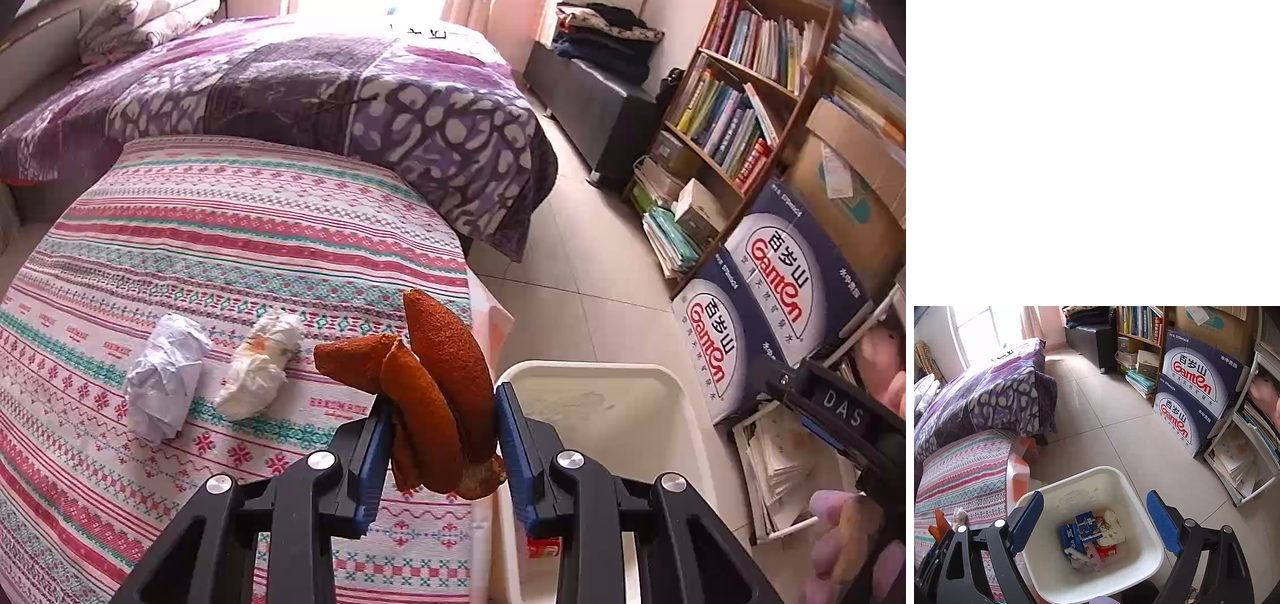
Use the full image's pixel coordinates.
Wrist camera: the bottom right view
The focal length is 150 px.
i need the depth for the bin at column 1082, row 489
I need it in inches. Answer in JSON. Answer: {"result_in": 12.3}
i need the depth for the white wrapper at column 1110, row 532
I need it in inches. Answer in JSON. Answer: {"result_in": 15.4}
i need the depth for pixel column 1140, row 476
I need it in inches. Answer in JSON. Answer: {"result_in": 22.0}
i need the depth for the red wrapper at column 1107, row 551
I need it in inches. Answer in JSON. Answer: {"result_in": 14.7}
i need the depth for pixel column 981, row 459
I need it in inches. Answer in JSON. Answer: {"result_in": 12.5}
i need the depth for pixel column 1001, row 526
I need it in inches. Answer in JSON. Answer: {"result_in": 2.4}
